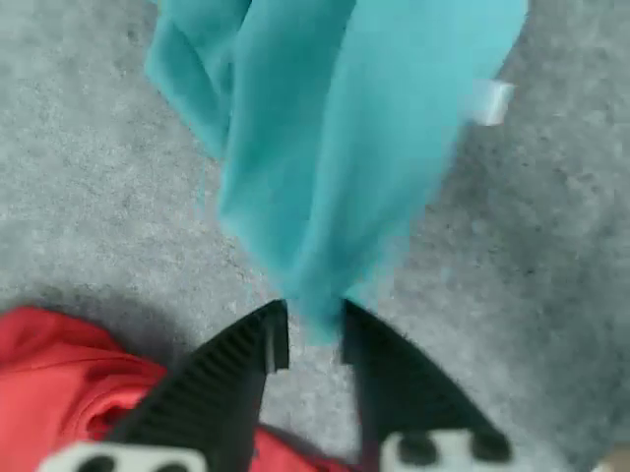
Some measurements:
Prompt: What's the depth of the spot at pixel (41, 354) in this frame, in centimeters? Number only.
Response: 22.0

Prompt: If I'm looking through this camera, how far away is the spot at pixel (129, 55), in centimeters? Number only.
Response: 20.2

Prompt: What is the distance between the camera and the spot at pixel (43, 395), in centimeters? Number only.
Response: 20.9

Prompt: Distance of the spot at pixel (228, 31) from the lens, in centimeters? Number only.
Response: 18.0

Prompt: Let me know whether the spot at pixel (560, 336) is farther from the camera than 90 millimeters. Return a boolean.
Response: True

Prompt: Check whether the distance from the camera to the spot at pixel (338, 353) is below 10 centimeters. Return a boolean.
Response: False

